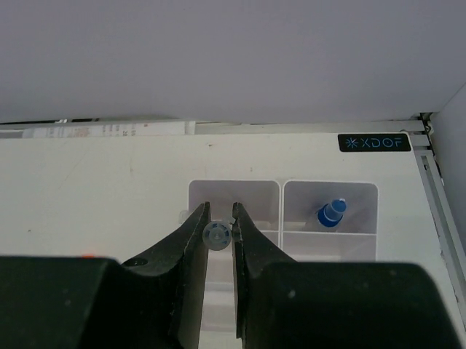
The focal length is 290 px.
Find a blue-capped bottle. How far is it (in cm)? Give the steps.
Position in the image: (325, 219)
Edges: (318, 210), (337, 225)
Apparent size = sqrt((337 - 318)**2 + (225 - 210)**2) = 24 px
Real size ~ 2.4 cm
Depth = focal length * real size / apparent size = 290 * 2.4 / 24 = 29.0 cm
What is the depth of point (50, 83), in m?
0.45
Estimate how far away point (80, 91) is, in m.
0.46
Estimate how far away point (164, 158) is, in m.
0.47
